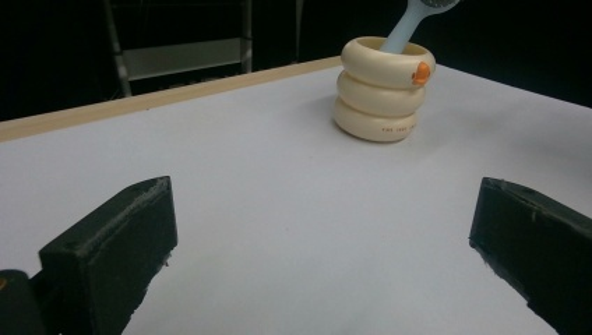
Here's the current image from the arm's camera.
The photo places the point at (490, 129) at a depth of 422 millimeters.
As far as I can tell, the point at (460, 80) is 596 millimeters from the camera.
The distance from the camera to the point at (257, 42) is 2072 millimeters.
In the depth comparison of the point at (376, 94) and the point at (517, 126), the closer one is the point at (376, 94).
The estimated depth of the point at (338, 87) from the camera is 351 millimeters.
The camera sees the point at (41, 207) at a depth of 228 millimeters.
